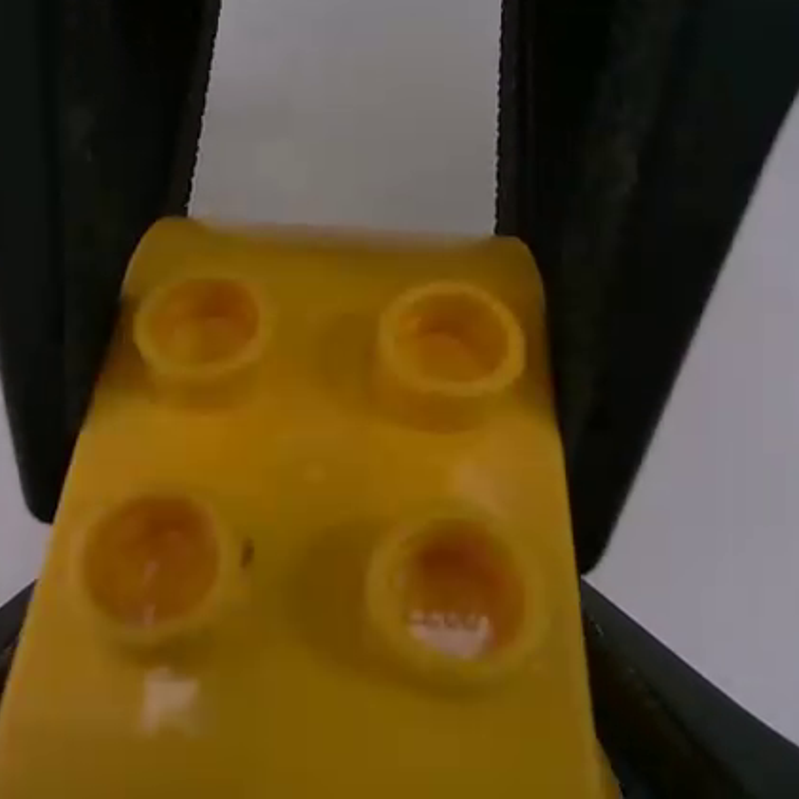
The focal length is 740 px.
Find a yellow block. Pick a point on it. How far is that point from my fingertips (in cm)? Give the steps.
Where the fingertips would meet: pixel (297, 619), depth ≈ 9.5 cm
Yellow block: pixel (308, 585), depth ≈ 4.8 cm
Forward = object depth - fingertip depth = 4.8 - 9.5 = -4.7 cm
Right of the fingertips ≈ 0.1 cm
Down from the fingertips ≈ -1.9 cm
Total distance = √(forward² + right² + down²) = √((-4.7)² + 0.1² + (-1.9)²) = 5.1 cm
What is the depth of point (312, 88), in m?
0.159
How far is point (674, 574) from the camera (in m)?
0.104
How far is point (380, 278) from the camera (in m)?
0.060
